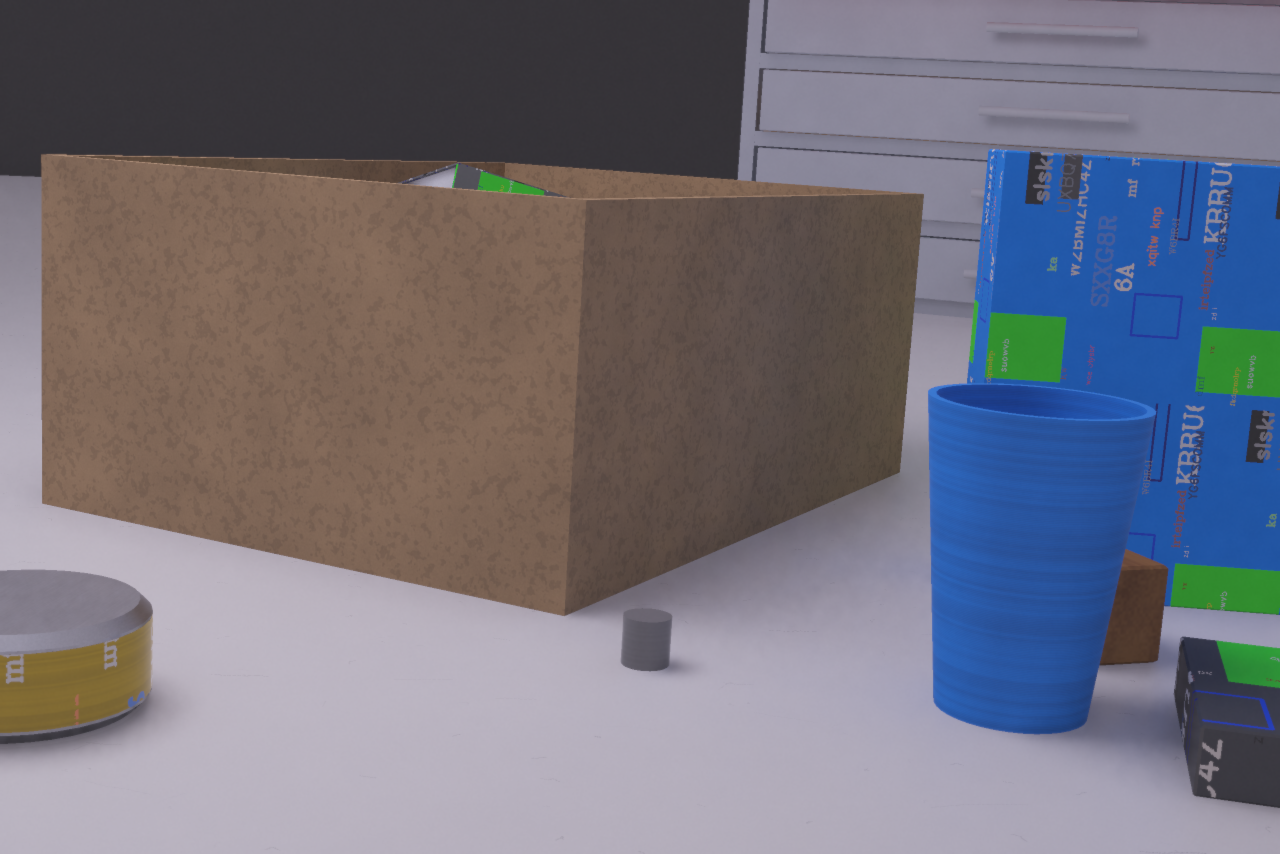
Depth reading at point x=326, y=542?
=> about 75.8 centimeters
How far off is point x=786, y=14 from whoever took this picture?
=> about 202.6 centimeters
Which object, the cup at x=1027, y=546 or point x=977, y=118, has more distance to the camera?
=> point x=977, y=118
